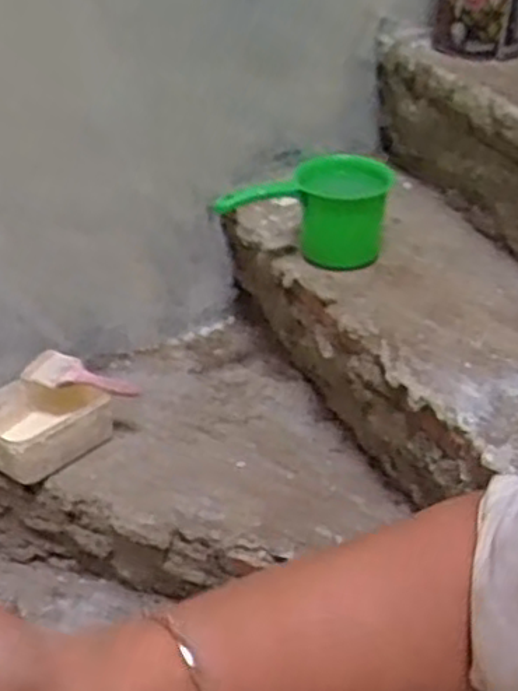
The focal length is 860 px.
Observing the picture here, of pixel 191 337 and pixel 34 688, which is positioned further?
pixel 191 337

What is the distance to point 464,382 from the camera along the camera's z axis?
1.009 metres

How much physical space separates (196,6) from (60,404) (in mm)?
568

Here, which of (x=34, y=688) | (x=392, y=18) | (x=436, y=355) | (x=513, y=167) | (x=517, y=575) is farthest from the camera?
(x=392, y=18)

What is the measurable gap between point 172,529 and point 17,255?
469mm

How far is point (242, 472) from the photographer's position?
47.78 inches

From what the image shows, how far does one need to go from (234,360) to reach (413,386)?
471 mm

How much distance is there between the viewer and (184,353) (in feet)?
4.760

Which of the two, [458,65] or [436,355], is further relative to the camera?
[458,65]

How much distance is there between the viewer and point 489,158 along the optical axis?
119.9 centimetres

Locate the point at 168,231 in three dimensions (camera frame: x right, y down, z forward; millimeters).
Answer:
(-140, -172, 1393)

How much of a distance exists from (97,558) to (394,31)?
895 mm

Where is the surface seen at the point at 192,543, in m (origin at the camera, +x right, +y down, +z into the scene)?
(-0.090, 0.266, 1.127)

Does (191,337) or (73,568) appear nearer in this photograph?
(73,568)

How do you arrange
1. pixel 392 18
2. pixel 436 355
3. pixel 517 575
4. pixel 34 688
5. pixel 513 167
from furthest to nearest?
pixel 392 18
pixel 513 167
pixel 436 355
pixel 517 575
pixel 34 688

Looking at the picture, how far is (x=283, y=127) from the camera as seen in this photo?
1.440m

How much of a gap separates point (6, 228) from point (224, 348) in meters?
0.384

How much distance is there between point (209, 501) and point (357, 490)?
0.673 ft

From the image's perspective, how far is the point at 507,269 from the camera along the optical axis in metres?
1.205

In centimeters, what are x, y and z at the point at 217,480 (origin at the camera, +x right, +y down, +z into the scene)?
(-5.9, 19.2, 119.8)

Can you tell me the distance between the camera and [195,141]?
4.404 ft

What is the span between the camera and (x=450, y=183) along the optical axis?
126.7 centimetres

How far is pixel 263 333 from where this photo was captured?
143.4cm
